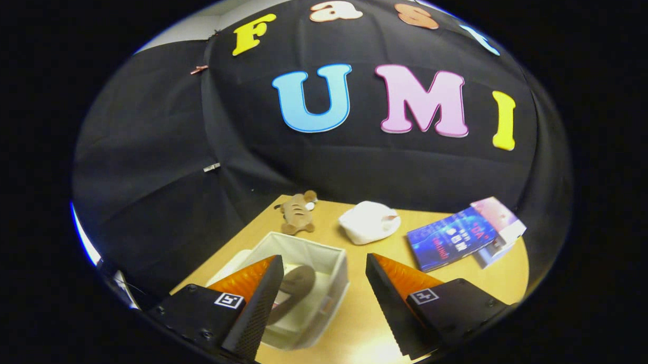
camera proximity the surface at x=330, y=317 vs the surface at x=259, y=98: The surface at x=330, y=317.
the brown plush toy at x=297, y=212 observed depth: 59.1 cm.
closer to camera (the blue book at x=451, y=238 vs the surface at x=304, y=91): The blue book at x=451, y=238.
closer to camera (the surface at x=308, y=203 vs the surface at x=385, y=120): The surface at x=385, y=120.
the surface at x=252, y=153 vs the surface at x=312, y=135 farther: The surface at x=252, y=153.
